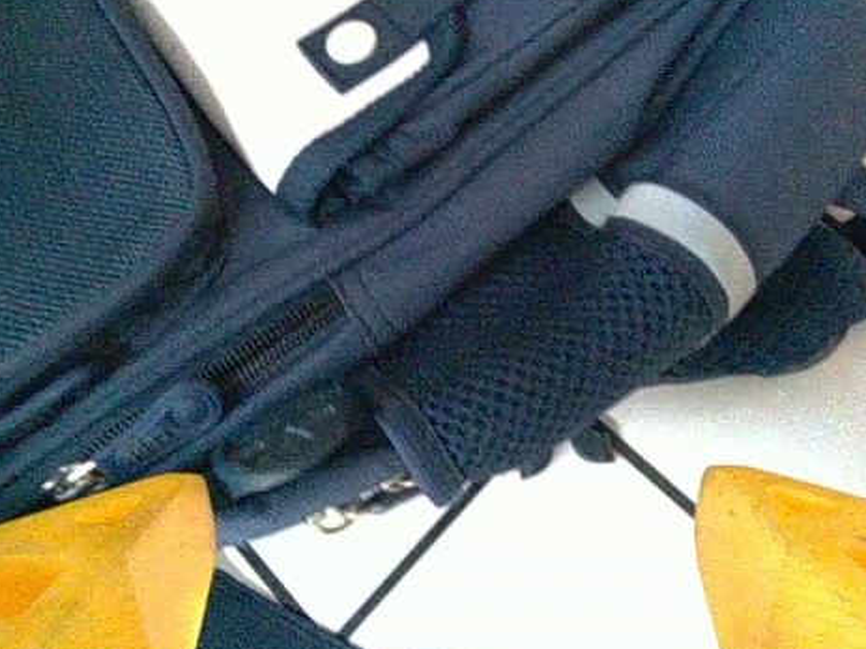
Question: how far in front of the tool tip is the navy blue fabric backpack near (4, 154), along the approach
Answer: Around 117 mm.

Question: lateral offset of the navy blue fabric backpack near (4, 154) from the gripper fingers?
Answer: 117 mm left.

Question: For the navy blue fabric backpack near (4, 154), give the up-or-down offset from the gripper's boresight in the wrist image.
Answer: 4 mm up.

